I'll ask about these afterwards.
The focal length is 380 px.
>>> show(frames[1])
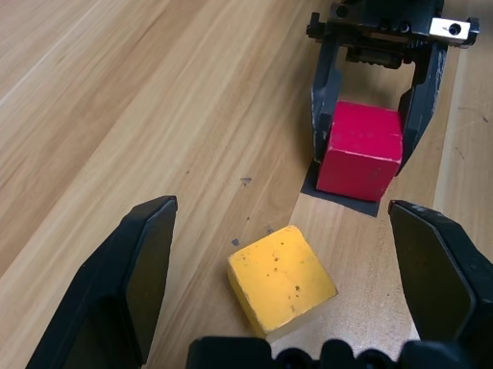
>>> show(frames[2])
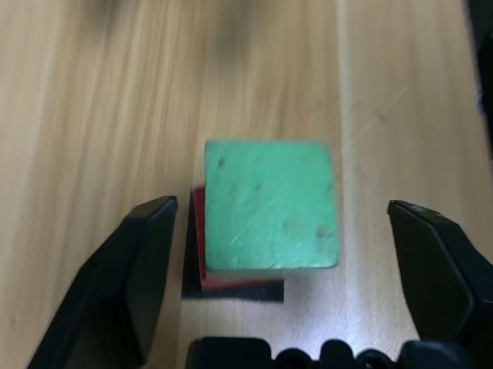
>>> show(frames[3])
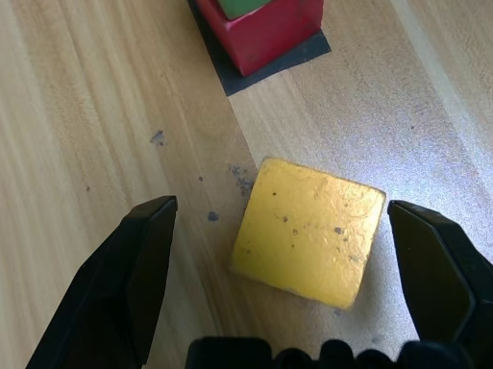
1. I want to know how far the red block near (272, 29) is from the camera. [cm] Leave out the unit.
14.8
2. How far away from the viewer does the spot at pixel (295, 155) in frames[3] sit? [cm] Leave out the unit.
16.0
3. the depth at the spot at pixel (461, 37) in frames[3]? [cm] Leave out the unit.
15.6
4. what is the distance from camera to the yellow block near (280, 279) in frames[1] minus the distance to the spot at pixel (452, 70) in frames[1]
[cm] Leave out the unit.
-12.5
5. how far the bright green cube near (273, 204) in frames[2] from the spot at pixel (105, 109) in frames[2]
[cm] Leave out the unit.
13.5
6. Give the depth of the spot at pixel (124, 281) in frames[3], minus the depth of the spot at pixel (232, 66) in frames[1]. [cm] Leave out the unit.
-22.7
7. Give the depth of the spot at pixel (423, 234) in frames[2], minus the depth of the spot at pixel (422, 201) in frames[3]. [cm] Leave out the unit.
-4.9
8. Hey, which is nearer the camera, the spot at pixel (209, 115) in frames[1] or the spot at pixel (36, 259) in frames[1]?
spot at pixel (36, 259) in frames[1]
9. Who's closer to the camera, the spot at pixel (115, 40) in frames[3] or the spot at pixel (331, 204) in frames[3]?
spot at pixel (331, 204) in frames[3]
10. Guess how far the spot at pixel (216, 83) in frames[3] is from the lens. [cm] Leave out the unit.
17.2
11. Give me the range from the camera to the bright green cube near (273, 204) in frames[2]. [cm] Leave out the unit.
11.8
